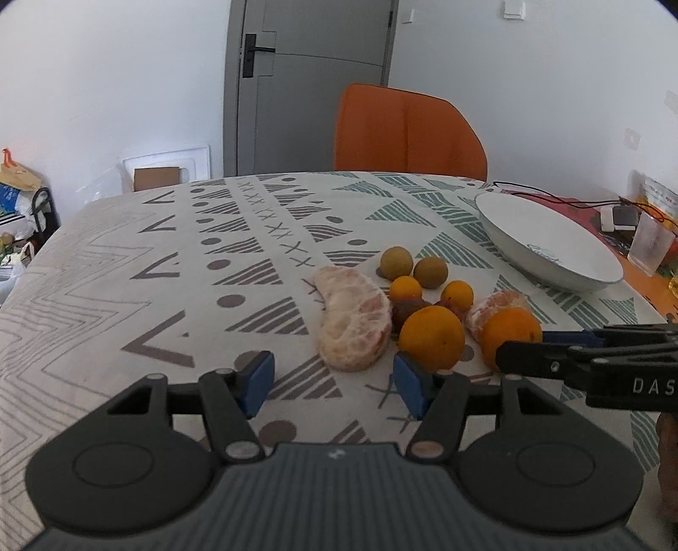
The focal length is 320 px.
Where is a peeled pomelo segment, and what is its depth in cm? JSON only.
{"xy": [354, 333], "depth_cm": 17.3}
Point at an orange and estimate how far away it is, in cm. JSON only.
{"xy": [432, 335], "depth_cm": 15.5}
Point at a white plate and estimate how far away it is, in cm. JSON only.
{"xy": [540, 240], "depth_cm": 34.4}
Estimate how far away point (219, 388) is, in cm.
8.6
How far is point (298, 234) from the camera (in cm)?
28.1
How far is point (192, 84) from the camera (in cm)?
115.7
